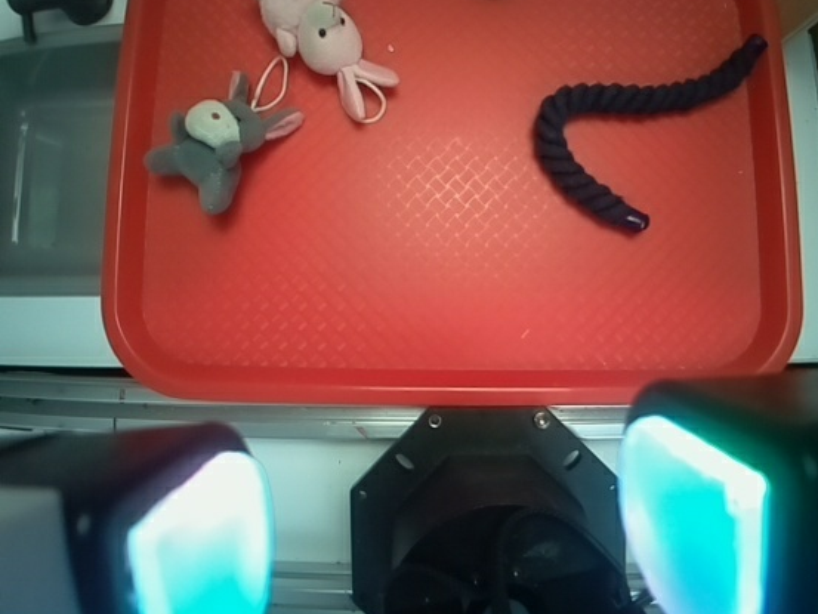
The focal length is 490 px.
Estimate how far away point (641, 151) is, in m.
0.288
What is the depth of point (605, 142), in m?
0.288
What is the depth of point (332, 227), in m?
0.283
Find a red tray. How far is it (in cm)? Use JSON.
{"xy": [444, 332], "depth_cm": 28.1}
